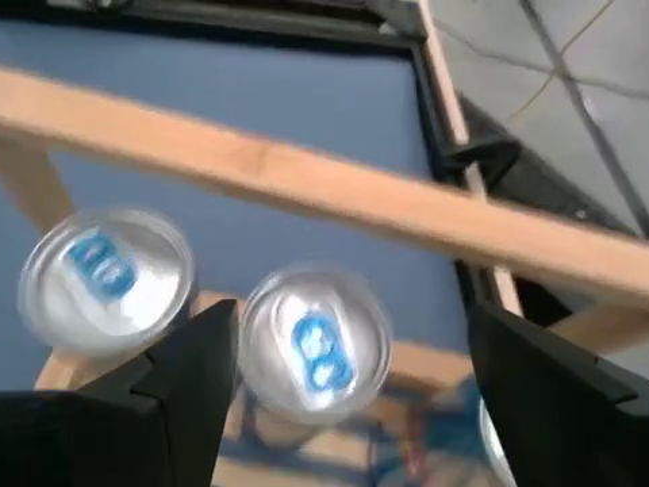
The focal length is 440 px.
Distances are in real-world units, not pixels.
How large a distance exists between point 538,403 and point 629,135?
82.10 inches

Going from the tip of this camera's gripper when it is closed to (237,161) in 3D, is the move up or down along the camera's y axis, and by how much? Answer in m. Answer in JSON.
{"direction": "up", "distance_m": 0.044}

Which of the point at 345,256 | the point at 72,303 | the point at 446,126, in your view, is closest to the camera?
the point at 72,303

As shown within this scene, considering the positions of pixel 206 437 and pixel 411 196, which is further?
pixel 411 196

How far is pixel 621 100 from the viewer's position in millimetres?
1856

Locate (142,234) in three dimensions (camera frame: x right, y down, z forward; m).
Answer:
(-0.061, -0.003, 0.146)

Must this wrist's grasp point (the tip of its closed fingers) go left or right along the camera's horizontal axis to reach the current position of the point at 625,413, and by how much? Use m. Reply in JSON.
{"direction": "right", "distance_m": 0.031}

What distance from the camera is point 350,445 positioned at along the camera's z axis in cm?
25.0

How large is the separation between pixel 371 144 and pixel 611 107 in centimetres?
190.6

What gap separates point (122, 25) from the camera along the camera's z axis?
1.288 feet

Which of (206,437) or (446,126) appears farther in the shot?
(446,126)

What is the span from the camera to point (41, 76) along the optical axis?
1.164ft

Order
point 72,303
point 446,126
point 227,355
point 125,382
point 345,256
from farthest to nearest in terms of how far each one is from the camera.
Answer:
point 446,126, point 345,256, point 72,303, point 227,355, point 125,382

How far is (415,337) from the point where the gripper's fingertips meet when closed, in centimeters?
19.7

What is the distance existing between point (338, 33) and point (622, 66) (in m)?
2.14

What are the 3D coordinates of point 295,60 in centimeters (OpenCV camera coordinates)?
(-2.8, -17.6, 42.1)

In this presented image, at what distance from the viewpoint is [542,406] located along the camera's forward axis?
0.249 feet

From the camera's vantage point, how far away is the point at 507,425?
8.7 cm

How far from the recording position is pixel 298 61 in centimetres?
42.1

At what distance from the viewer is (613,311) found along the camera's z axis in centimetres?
17.3

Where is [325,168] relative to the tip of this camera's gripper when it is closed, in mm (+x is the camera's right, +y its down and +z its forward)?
(-9, -42, 23)

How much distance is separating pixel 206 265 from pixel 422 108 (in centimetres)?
23.5

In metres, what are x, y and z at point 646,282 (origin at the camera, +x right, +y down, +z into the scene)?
(0.103, 0.012, 0.139)

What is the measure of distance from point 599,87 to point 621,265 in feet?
7.08

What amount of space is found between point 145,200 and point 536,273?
10.39 inches

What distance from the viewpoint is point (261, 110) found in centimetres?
38.1
